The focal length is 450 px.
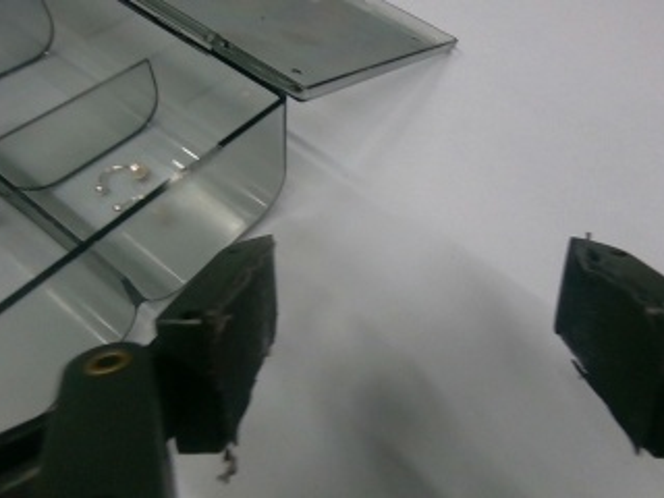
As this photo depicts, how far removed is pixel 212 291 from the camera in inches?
3.07

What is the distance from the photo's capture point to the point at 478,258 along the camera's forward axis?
0.156 metres

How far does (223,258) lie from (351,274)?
6.5 cm

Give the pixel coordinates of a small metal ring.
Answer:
(117, 177)

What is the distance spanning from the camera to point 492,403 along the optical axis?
0.130 meters

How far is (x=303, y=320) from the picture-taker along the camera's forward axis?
0.140m

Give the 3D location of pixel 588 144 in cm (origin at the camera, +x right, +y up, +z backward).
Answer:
(11.5, 4.7, -19.2)

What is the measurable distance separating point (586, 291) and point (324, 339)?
0.257 feet

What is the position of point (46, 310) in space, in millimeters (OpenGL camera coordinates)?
(-81, -18, -137)

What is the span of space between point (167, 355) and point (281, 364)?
0.209ft

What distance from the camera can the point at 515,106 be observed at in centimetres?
20.0

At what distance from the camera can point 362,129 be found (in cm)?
18.5

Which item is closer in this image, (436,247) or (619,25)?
(436,247)

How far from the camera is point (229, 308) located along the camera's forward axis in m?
0.075

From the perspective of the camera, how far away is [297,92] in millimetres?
133

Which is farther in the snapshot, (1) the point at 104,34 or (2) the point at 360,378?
(1) the point at 104,34

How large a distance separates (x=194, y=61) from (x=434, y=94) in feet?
0.347

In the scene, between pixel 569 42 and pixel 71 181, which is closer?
pixel 71 181
